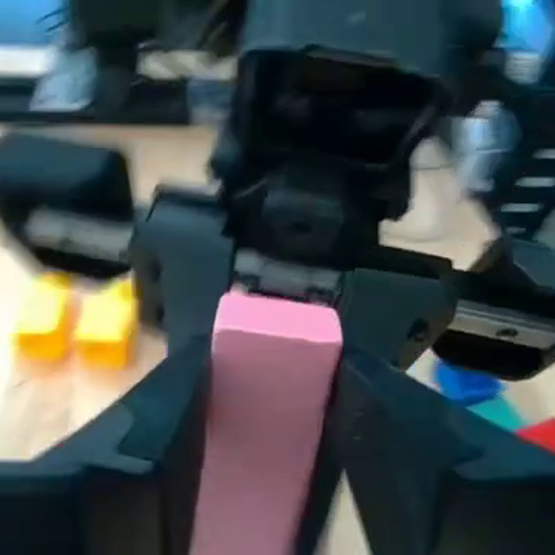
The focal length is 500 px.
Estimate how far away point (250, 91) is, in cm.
12.9
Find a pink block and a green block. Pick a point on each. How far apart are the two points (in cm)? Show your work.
Pink block: at (276, 336), depth ≈ 9.4 cm
Green block: at (497, 407), depth ≈ 33.1 cm
Difference across the image ≈ 18.9 cm
Depth difference = 33.1 - 9.4 = 23.7 cm
Distance = sqrt(difference across the image^2 + depth difference^2) = sqrt(18.9^2 + 23.7^2) = 30.3 cm
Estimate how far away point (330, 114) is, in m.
0.131
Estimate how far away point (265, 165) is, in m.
0.146
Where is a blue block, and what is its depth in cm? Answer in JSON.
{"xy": [469, 387], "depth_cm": 33.0}
